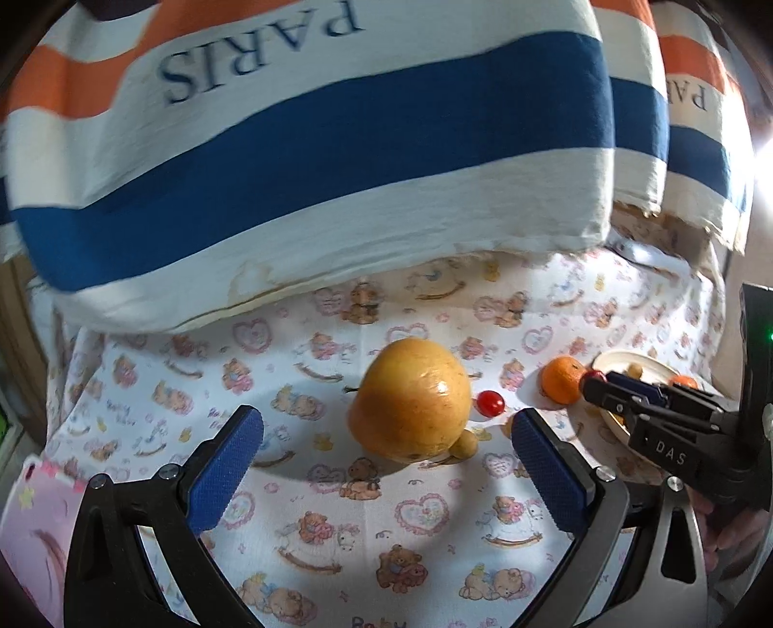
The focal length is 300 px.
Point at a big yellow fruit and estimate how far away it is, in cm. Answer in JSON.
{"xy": [409, 410], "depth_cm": 16.0}
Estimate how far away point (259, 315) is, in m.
0.226
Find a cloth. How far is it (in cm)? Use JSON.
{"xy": [328, 535], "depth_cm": 15.0}
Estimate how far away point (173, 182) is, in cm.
12.6
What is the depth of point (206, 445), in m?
0.077
